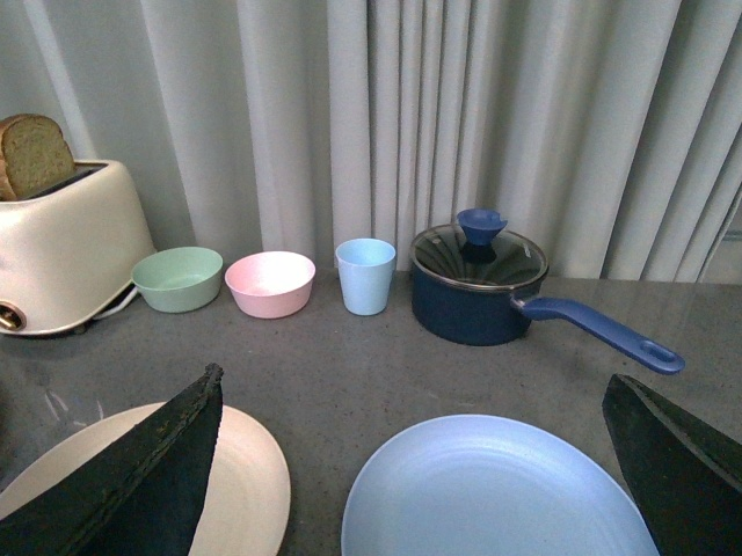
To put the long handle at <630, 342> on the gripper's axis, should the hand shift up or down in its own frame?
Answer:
Go down.
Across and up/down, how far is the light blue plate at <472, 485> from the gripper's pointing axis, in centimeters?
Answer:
You'd move 7.5 centimeters right and 26.7 centimeters down.
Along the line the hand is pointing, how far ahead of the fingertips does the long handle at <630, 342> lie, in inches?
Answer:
10.1 inches more.
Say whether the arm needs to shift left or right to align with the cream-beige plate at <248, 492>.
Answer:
Hmm, left.
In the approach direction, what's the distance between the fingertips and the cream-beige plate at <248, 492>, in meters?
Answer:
0.158 meters ahead.
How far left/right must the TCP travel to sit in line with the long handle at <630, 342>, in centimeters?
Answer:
22.5 centimeters right, more or less.
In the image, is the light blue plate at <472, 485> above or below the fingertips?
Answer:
The light blue plate at <472, 485> appears below the fingertips in the image.
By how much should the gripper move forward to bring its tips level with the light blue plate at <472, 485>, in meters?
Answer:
0.171 meters.
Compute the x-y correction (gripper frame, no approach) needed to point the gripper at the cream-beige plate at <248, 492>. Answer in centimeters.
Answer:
You'd move 10.7 centimeters left and 26.0 centimeters down.
